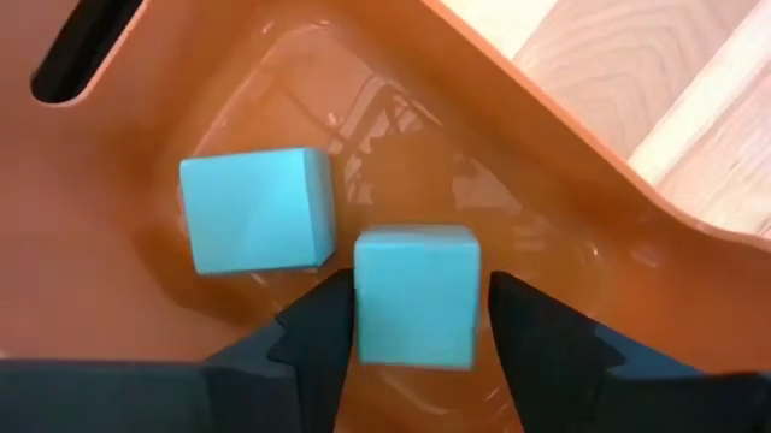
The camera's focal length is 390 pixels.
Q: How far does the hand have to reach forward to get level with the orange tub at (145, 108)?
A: To be level with the orange tub at (145, 108), the gripper must still advance 0.7 in.
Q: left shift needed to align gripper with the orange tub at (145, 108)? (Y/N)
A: Y
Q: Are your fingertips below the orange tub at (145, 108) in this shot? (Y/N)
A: Y.
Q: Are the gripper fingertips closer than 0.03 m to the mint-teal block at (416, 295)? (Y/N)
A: Y
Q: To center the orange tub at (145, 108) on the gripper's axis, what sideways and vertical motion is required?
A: In gripper coordinates, pointing the fingers straight at the orange tub at (145, 108) calls for a shift of 3.1 in left and 1.9 in up.
